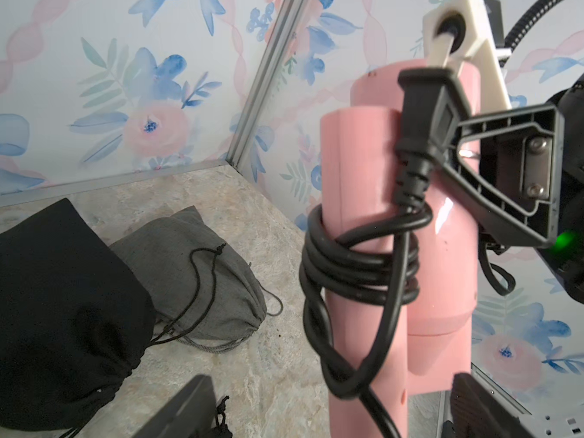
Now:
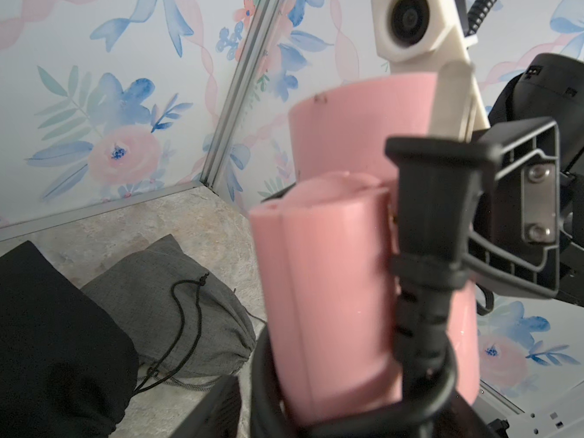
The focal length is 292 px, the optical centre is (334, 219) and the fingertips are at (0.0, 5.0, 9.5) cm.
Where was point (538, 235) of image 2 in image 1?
[533, 192]
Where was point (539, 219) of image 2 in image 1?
[536, 181]
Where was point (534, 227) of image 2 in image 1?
[531, 186]
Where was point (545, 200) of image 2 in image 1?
[542, 167]
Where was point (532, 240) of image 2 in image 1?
[529, 196]
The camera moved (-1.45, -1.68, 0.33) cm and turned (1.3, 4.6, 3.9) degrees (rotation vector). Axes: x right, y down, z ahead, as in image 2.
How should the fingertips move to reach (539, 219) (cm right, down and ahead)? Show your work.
Same point in image 1: (536, 181)
Lens distortion: small
With the camera's turn undone = (536, 181) rotated by (-1.3, -4.6, -3.9) degrees = (500, 177)
Disparity in y = 177 - 219 = -42 px
Pixels from centre = 177 - 219 = -42 px
Depth = (focal length * move down - pixels from centre * move ahead) / disparity = (292 * (-1.68) - (-42) * 0.33) / (-42) = (-490.56 - (-13.86)) / (-42) = -476.7 / (-42) = 11.3 cm
Right of the camera = (x - centre x) * depth / focal length = (539 - 334) * 11.3 / 292 = 7.9 cm
Down from the camera = (y - centre y) * depth / focal length = (219 - 219) * 11.3 / 292 = 0.0 cm
Offset = (right, down, depth) - fingertips = (7.9, 0.0, 11.3) - (0.0, 5.0, 9.5) = (7.9, -5.0, 1.8) cm
Would the fingertips close on that exact spot? no
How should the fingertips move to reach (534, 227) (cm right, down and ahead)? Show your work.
Same point in image 1: (531, 186)
Lens distortion: small
With the camera's turn undone = (531, 186) rotated by (-1.3, -4.6, -3.9) degrees = (496, 182)
Disparity in y = 182 - 227 = -45 px
Pixels from centre = 182 - 219 = -37 px
Depth = (focal length * move down - pixels from centre * move ahead) / disparity = (292 * (-1.68) - (-37) * 0.33) / (-45) = (-490.56 - (-12.21)) / (-45) = -478.35 / (-45) = 10.6 cm
Right of the camera = (x - centre x) * depth / focal length = (534 - 334) * 10.6 / 292 = 7.3 cm
Down from the camera = (y - centre y) * depth / focal length = (227 - 219) * 10.6 / 292 = 0.3 cm
Offset = (right, down, depth) - fingertips = (7.3, 0.3, 10.6) - (0.0, 5.0, 9.5) = (7.3, -4.7, 1.1) cm
Would the fingertips close on that exact spot? no
